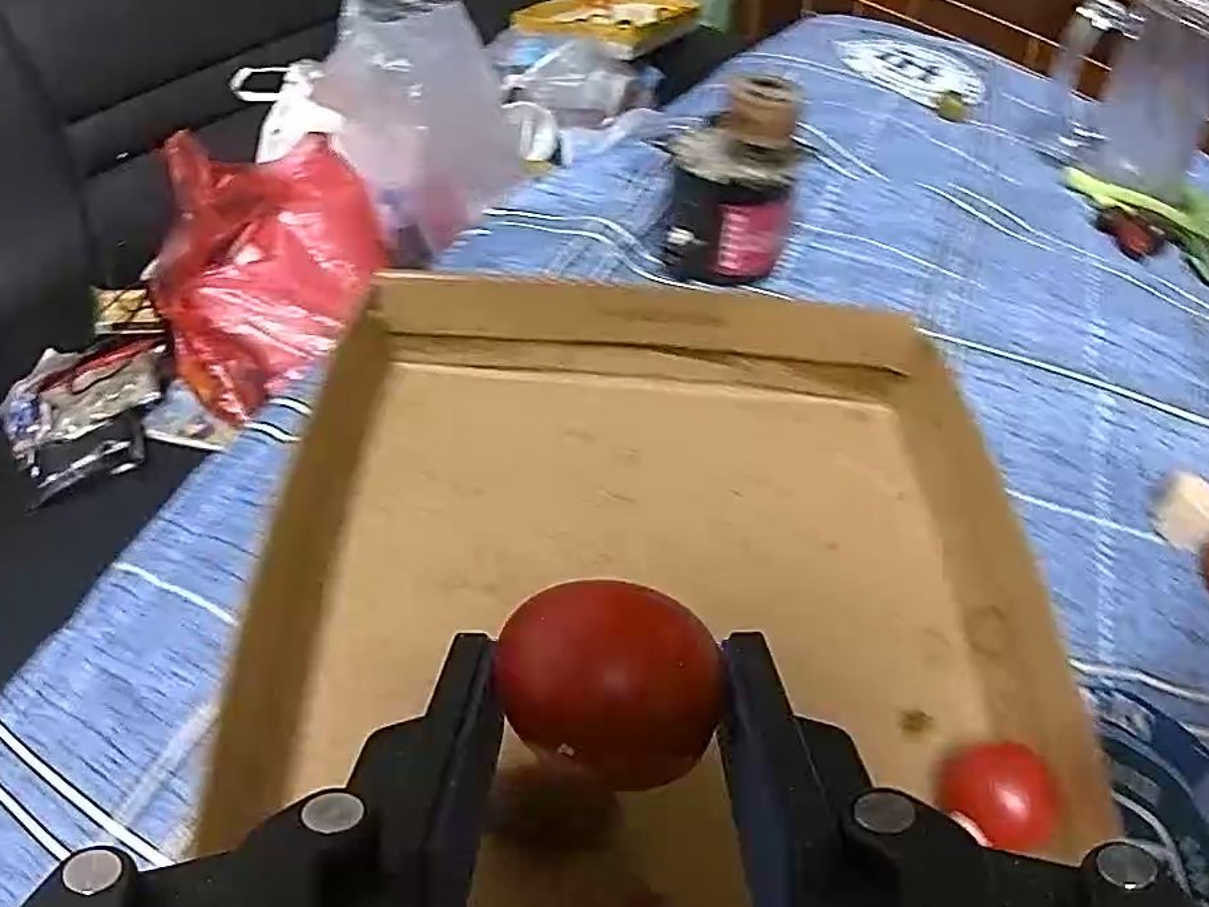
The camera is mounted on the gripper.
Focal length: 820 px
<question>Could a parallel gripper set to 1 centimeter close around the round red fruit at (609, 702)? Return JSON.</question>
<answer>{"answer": false}</answer>
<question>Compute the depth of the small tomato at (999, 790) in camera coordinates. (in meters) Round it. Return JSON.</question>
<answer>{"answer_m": 0.17}</answer>
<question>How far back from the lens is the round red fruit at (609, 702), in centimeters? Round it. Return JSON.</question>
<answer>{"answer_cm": 10}</answer>
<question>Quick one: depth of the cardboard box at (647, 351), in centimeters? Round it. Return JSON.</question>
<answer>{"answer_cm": 29}</answer>
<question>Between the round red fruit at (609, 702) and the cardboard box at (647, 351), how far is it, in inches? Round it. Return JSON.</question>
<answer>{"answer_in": 8}</answer>
